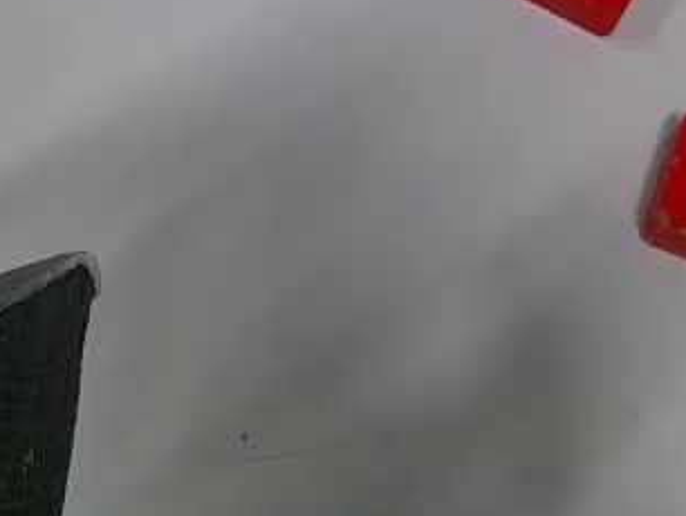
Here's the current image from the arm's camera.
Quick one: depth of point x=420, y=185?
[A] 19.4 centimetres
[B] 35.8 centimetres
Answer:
A
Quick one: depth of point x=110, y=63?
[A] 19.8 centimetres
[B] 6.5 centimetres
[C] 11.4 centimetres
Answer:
A
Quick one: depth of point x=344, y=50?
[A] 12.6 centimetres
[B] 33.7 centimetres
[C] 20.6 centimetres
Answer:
C
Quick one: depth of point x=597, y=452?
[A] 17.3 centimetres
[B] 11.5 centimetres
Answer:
A
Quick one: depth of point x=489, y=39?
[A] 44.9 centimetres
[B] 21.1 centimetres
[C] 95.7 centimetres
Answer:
B
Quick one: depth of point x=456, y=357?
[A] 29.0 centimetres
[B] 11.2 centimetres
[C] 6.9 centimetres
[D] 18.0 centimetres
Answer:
D
